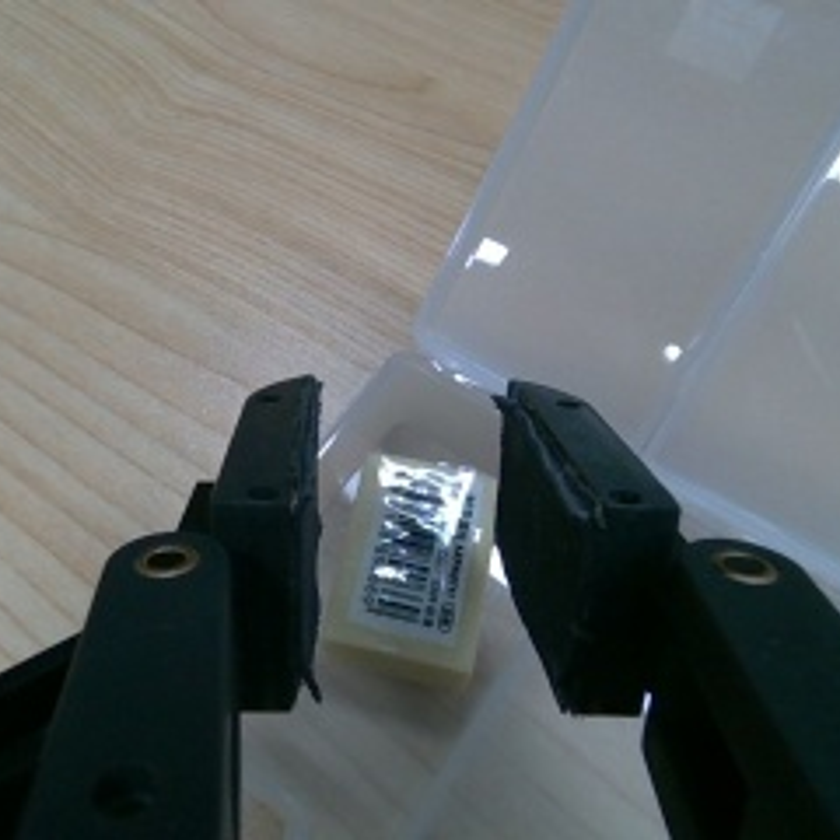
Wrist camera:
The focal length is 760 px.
How wide do my fingers need to spread to hold the small pale block in cm?
1.7cm
What's the overall length of the small pale block in cm?
2.5cm
distance camera the small pale block
Report lengths in cm.
9.4cm
